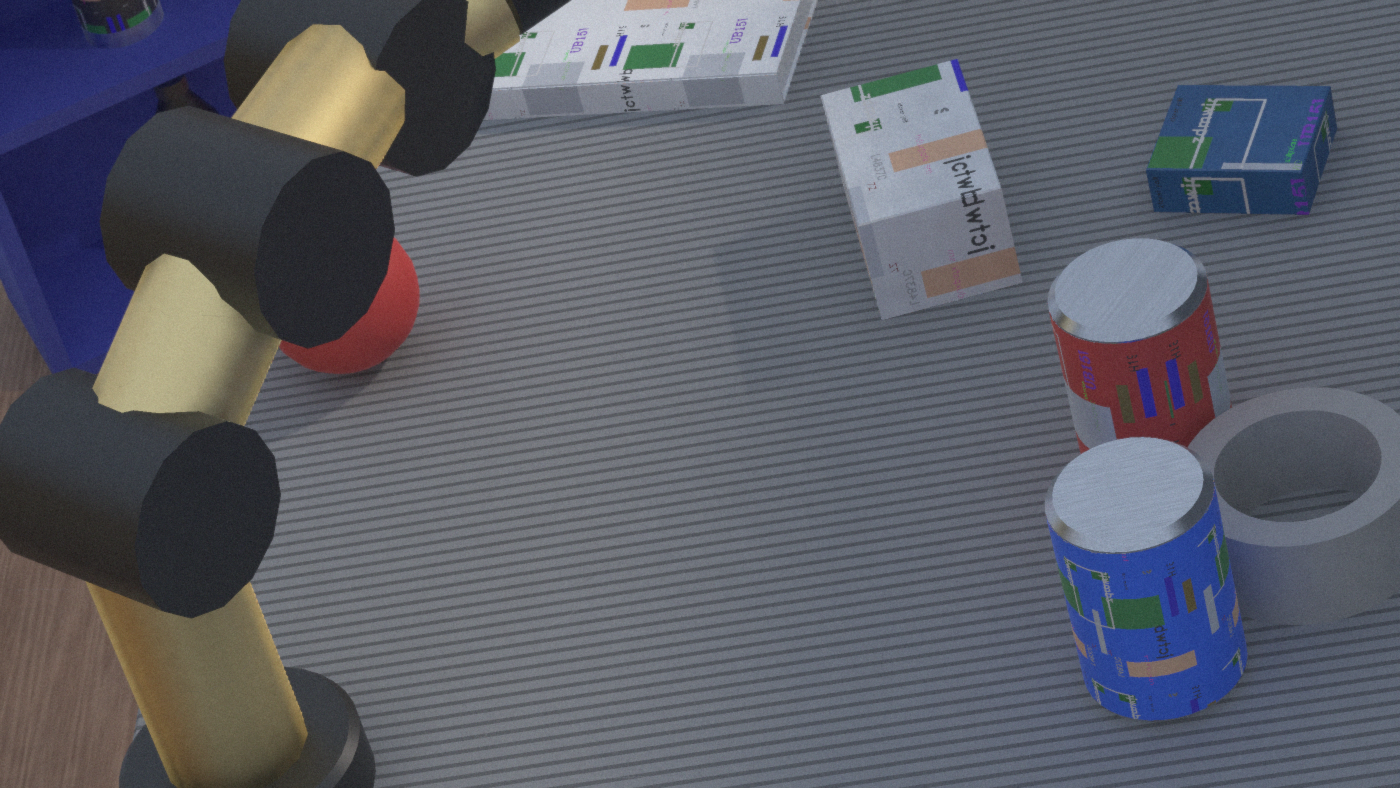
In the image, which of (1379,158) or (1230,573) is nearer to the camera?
(1230,573)

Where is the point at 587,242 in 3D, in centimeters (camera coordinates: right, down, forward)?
(-6.0, -8.0, 225.3)

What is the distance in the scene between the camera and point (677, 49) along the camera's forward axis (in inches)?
91.98

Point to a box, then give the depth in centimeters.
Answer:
(921, 189), 211.7 centimeters

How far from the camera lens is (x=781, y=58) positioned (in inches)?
90.90

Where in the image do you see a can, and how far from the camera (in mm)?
(1138, 343), 1920 mm

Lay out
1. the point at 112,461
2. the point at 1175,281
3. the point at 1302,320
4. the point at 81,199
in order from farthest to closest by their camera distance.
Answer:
the point at 81,199, the point at 1302,320, the point at 1175,281, the point at 112,461

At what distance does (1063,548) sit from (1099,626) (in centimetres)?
4.2

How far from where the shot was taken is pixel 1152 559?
1814mm

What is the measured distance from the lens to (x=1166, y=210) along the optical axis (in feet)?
7.08

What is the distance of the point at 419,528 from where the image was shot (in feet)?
6.89

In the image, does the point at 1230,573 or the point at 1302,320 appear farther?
the point at 1302,320

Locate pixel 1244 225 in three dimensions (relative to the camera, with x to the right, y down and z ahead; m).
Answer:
(0.274, -0.085, 2.138)

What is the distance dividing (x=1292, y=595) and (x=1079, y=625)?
10.4cm

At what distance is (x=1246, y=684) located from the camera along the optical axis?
6.187 ft

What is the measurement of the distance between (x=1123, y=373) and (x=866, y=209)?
0.23 meters

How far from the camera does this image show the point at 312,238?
1.83 metres

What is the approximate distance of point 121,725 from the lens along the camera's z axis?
3230mm

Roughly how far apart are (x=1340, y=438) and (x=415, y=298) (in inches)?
19.98
